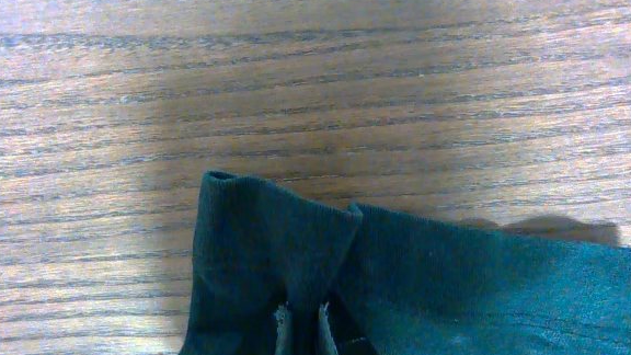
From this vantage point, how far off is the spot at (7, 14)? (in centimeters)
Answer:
The z-distance from the camera to the spot at (7, 14) is 9 centimeters.
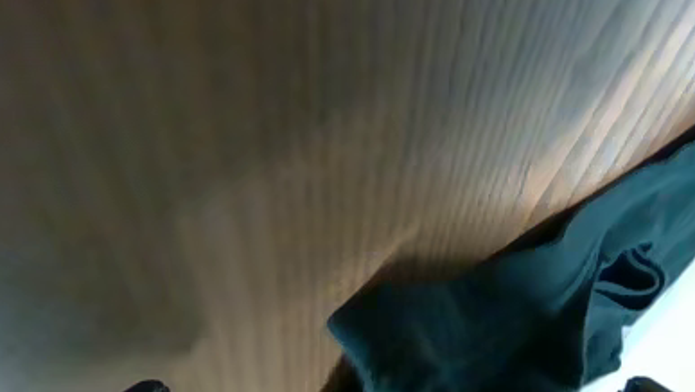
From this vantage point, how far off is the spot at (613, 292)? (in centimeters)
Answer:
The z-distance from the camera to the spot at (613, 292) is 21 centimeters.
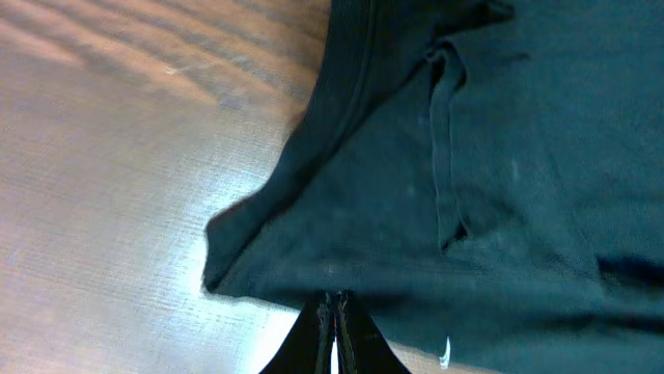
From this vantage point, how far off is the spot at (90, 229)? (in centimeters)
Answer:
The z-distance from the camera to the spot at (90, 229) is 17 centimeters.
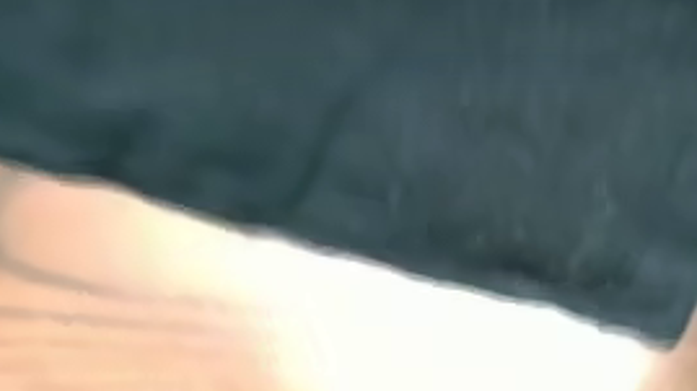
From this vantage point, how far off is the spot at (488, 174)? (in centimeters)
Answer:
The z-distance from the camera to the spot at (488, 174) is 23 centimeters.
